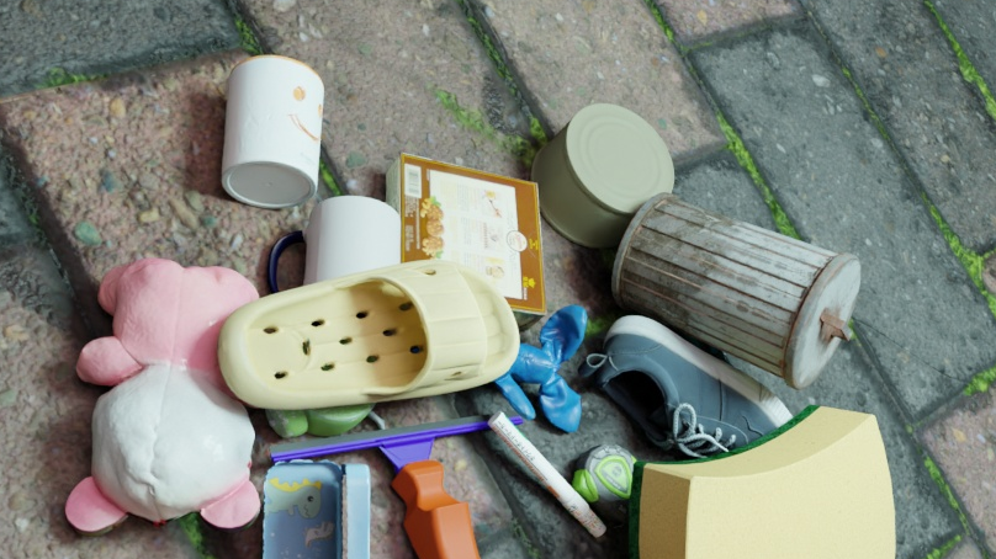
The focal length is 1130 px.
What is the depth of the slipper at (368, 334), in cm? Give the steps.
Opposite edges: (218, 362), (512, 313)
Real span across the view ≈ 23.0 cm
Span in the image = √((512 − 218)² + (362 − 313)²) = 298 px
Depth = focal length × real span / span in the image = 1130 × 23.0 / 298 = 87.2 cm
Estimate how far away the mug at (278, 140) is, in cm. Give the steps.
Opposite edges: (276, 54), (267, 208)
Real span across the view ≈ 13.3 cm
Span in the image = √((276 − 267)² + (208 − 54)²) = 154 px
Depth = focal length × real span / span in the image = 1130 × 13.3 / 154 = 97.6 cm
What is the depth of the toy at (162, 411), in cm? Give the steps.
Opposite edges: (159, 258), (159, 524)
Real span across the view ≈ 19.8 cm
Span in the image = 524 − 258 = 266 px
Depth = focal length × real span / span in the image = 1130 × 19.8 / 266 = 84.1 cm
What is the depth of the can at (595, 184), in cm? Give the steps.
Opposite edges: (550, 225), (651, 125)
Real span across the view ≈ 14.3 cm
Span in the image = √((651 − 550)² + (225 − 125)²) = 142 px
Depth = focal length × real span / span in the image = 1130 × 14.3 / 142 = 113.8 cm
